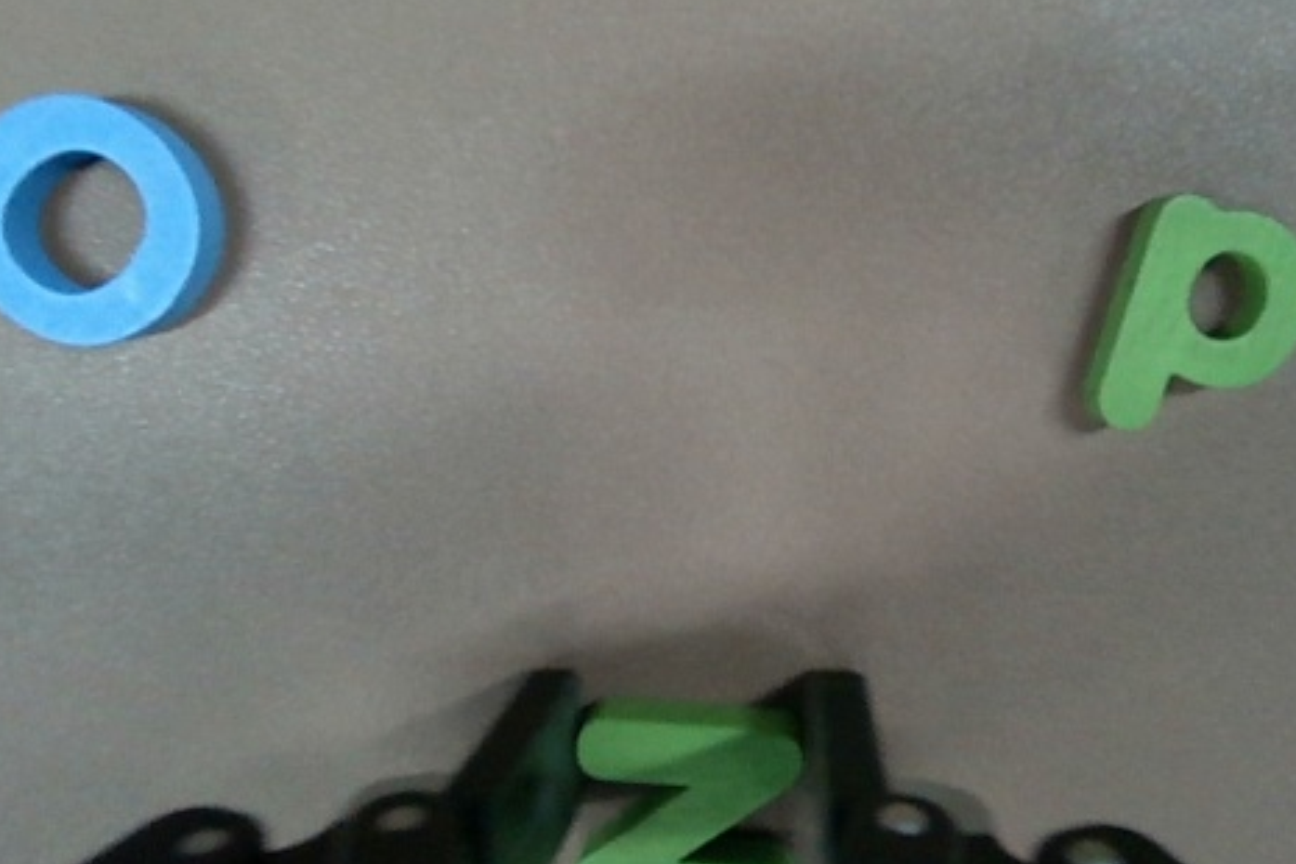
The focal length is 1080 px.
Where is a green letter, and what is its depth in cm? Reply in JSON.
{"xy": [1149, 346], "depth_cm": 14.1}
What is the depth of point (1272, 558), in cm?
15.3
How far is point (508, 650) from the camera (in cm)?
15.2
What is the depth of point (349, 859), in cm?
11.3
